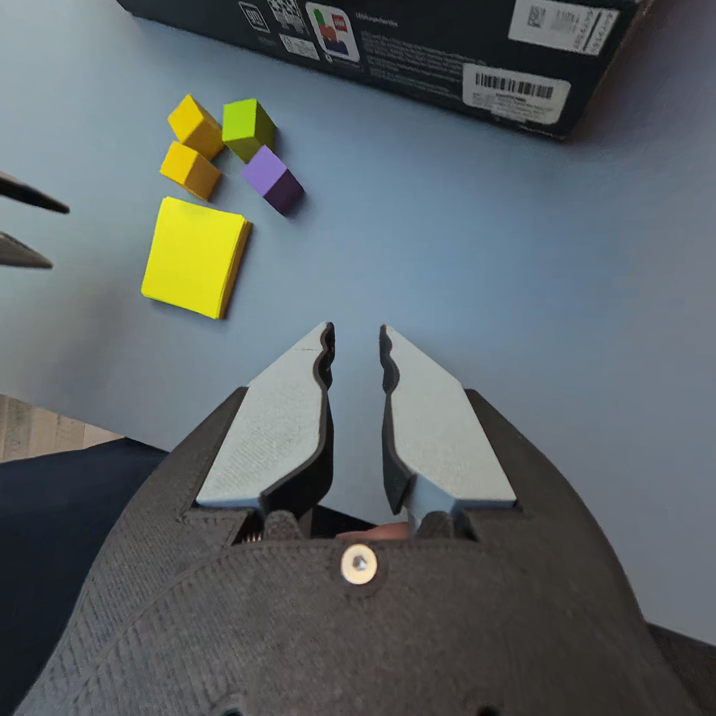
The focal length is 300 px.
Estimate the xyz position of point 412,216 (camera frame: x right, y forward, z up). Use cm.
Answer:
(3.6, 19.9, 9.4)

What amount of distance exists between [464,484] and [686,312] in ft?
0.603

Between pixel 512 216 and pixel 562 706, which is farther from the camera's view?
pixel 512 216

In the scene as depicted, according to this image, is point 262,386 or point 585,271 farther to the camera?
point 585,271

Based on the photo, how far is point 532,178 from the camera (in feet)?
0.590

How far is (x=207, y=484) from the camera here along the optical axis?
6.6 cm

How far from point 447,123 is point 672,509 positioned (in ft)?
0.846

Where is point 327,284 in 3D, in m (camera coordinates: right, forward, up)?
(-0.021, 0.213, 0.052)

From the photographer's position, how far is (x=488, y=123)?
0.613 feet

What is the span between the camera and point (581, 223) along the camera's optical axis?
0.566 ft

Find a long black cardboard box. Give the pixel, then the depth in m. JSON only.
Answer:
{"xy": [387, 35], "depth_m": 0.163}

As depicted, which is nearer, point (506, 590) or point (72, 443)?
point (506, 590)

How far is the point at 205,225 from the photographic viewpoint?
0.230m

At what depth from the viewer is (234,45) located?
0.236 m

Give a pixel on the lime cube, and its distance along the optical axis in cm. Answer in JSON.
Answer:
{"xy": [246, 128], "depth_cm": 20.4}

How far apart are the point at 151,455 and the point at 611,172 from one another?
0.359 m

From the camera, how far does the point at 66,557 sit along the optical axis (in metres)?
0.138

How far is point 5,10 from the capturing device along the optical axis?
30.9 cm

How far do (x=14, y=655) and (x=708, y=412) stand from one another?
0.316 m

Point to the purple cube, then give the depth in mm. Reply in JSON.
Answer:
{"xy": [271, 178], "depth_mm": 198}

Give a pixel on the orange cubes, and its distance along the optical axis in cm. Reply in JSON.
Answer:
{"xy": [188, 170], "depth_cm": 21.7}
